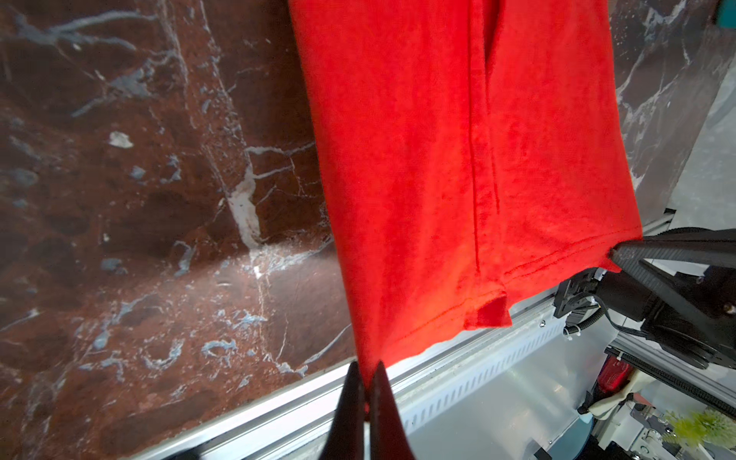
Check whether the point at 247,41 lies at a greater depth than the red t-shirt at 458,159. no
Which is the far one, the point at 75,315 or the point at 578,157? the point at 578,157
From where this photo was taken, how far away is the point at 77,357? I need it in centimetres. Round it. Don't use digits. eleven centimetres
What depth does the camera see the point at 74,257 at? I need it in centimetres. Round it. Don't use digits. ten centimetres
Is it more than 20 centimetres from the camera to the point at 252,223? no
